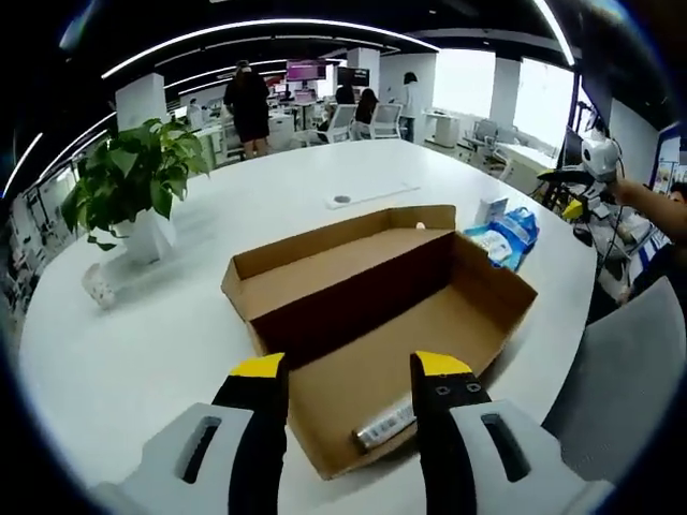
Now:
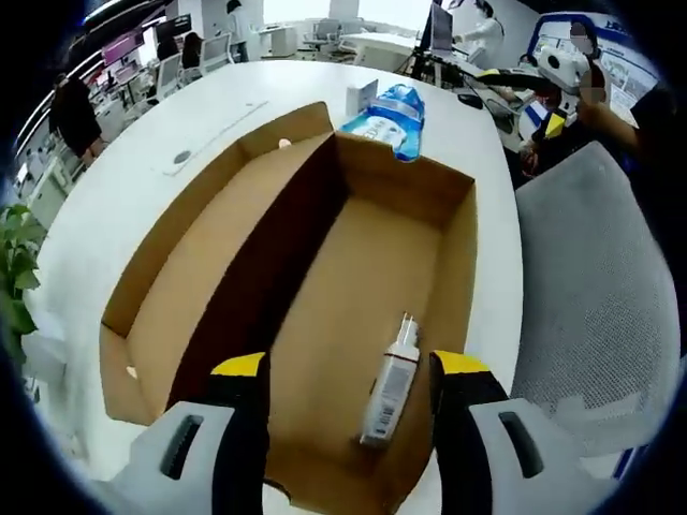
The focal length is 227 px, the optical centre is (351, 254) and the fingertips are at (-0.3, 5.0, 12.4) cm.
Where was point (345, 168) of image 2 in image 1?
[453, 260]
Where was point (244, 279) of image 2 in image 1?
[342, 298]
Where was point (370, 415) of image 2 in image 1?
[378, 418]
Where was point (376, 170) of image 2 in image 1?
[471, 267]
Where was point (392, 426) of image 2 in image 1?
[388, 434]
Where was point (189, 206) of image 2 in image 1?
[338, 235]
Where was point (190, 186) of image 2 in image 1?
[343, 222]
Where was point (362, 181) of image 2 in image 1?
[460, 273]
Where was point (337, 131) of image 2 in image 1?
[458, 231]
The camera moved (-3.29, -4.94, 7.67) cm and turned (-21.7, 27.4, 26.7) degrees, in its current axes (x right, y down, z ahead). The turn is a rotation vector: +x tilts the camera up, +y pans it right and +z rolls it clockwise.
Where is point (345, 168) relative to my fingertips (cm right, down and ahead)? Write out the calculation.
In image 1: (453, 260)
Lens distortion: too large to triangulate
Estimated depth ≈ 24.1 cm
Right of the camera ≈ -0.7 cm
Down from the camera ≈ -9.6 cm
Offset = (right, down, depth) − fingertips = (-0.7, -9.6, 24.1) − (-0.3, 5.0, 12.4) = (-0.4, -14.6, 11.7) cm
Would closing now pinch that exact spot? no
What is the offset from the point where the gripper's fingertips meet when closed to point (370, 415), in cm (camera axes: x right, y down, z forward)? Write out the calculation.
In image 1: (378, 418)
Lens distortion: large, but it has little effect on this depth
Without the rotation = (378, 418) rotated by (21.7, -27.4, -26.7) degrees = (317, 312)
Disparity in y = 312 − 415 = -103 px
Pixels from centre = 312 − 254 = 58 px
Depth = (focal length × move down − pixels from centre × move ahead) ÷ disparity = (227 × (-4.94) − 58 × 7.67) ÷ (-103) = (-1121.38 − 444.86) ÷ (-103) = -1566.24 ÷ (-103) = 15.2 cm
Right of the camera ≈ 1.6 cm
Down from the camera ≈ 13.2 cm
Offset = (right, down, depth) − fingertips = (1.6, 13.2, 15.2) − (-0.3, 5.0, 12.4) = (1.9, 8.2, 2.8) cm
Would closing now pinch that exact spot? no
